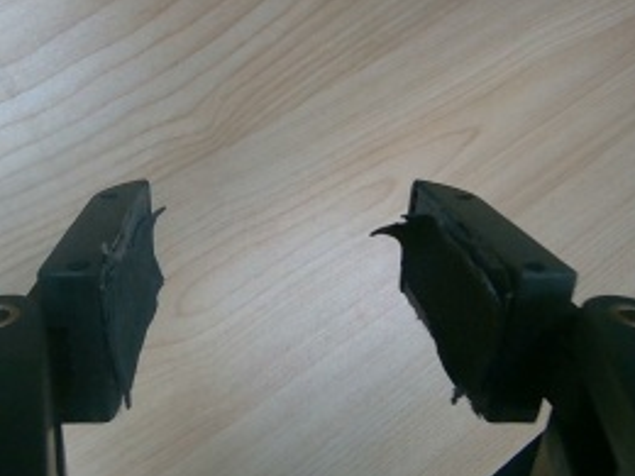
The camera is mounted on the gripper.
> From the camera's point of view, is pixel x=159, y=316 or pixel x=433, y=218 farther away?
Pixel x=159, y=316.
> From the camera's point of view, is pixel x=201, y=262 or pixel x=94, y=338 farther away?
Pixel x=201, y=262.
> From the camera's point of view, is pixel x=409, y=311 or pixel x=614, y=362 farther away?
Pixel x=409, y=311.
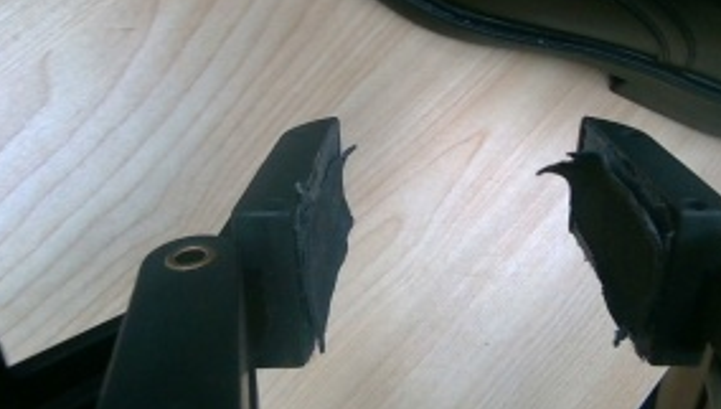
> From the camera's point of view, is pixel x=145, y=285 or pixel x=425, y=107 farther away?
Pixel x=425, y=107.
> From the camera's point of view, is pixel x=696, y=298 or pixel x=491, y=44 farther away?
Pixel x=491, y=44.
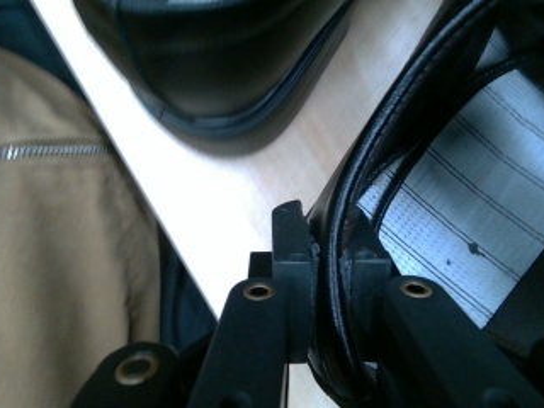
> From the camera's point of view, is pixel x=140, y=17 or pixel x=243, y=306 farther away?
Pixel x=140, y=17.
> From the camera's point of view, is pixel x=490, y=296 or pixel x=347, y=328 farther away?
Pixel x=490, y=296.
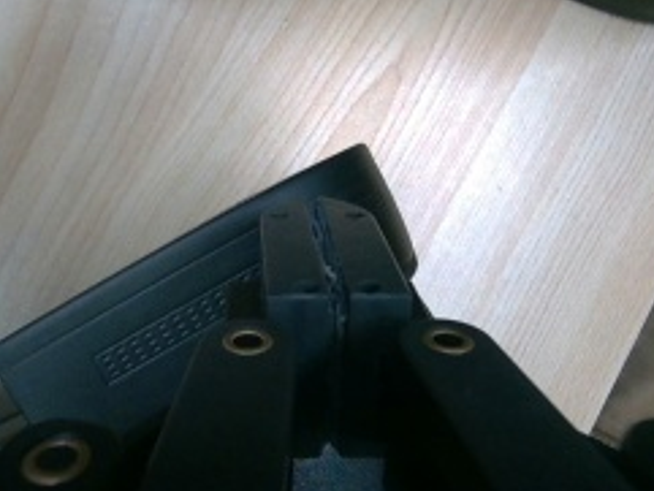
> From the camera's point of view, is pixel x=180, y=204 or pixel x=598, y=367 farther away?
Pixel x=598, y=367.
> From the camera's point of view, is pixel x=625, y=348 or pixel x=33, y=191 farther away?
Pixel x=625, y=348.
